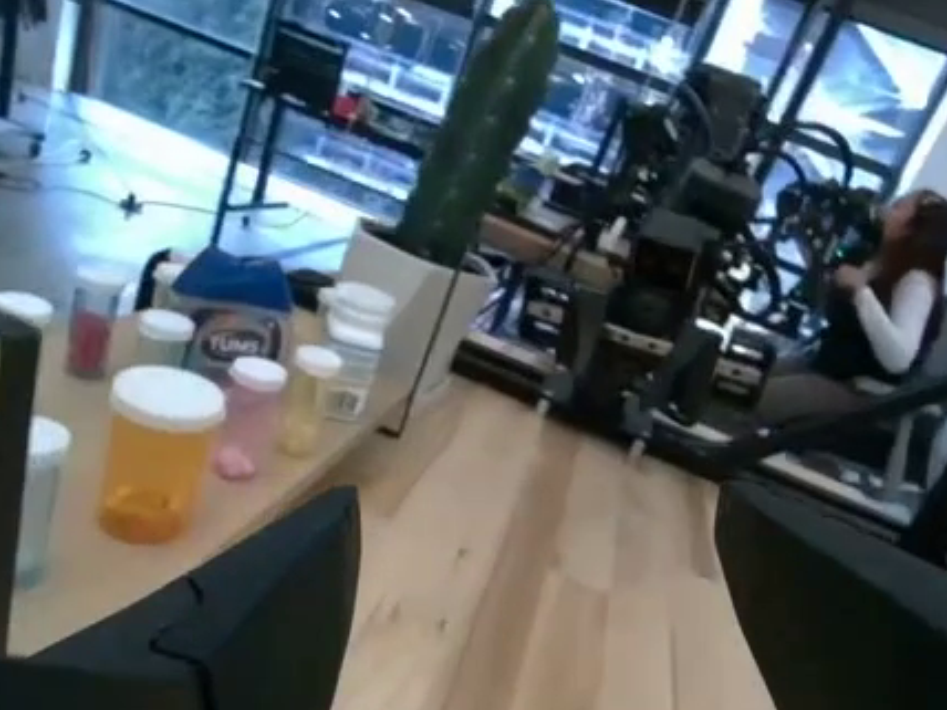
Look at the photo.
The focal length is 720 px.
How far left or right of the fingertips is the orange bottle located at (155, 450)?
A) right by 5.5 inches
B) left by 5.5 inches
B
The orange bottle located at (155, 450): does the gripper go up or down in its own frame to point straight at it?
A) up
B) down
B
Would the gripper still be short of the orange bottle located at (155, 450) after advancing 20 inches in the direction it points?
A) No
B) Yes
A
